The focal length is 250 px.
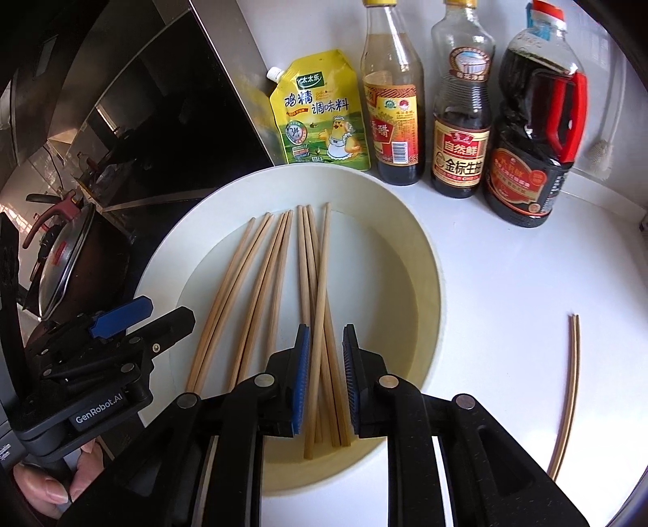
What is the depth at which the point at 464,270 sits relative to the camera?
21.9 centimetres

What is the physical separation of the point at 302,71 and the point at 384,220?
22.8 cm

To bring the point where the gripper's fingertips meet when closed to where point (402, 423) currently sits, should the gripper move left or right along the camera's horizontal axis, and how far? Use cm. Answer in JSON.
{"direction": "right", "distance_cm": 2.0}

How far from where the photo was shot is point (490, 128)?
0.610ft

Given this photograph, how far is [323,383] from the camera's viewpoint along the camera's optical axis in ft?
0.584

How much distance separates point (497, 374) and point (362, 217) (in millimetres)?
196

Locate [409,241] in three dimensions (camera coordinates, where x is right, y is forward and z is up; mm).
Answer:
(66, 186, 28)

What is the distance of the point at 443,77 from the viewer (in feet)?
0.506

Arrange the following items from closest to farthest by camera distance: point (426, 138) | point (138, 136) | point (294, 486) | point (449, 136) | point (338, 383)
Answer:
1. point (294, 486)
2. point (338, 383)
3. point (449, 136)
4. point (426, 138)
5. point (138, 136)

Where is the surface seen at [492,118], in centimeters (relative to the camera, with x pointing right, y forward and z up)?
(16.8, 16.9, 15.8)

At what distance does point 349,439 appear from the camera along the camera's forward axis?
0.151 m

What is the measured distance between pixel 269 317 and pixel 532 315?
0.256m

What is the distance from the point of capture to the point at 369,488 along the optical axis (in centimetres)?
14.7

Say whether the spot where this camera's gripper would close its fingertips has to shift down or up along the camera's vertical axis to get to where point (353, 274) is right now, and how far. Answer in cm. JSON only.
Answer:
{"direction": "up", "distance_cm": 3.8}

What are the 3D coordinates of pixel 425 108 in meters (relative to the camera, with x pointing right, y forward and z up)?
(0.112, 0.215, 0.186)

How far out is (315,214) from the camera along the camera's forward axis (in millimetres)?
264

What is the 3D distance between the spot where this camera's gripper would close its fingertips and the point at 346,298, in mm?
85

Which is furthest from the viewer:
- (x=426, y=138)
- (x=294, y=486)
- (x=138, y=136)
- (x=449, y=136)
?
(x=138, y=136)

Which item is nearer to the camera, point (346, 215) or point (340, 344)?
point (340, 344)

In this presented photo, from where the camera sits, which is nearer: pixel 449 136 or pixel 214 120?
pixel 449 136

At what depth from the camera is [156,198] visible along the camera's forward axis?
460mm

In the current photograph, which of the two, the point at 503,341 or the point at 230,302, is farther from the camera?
the point at 230,302

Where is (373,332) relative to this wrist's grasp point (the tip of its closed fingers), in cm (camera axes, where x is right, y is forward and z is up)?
(3.7, 6.2, -0.8)

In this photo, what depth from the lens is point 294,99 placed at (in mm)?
264

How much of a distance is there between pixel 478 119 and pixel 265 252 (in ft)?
0.854

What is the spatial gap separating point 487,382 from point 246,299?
0.238 m

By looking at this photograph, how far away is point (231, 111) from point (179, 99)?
86mm
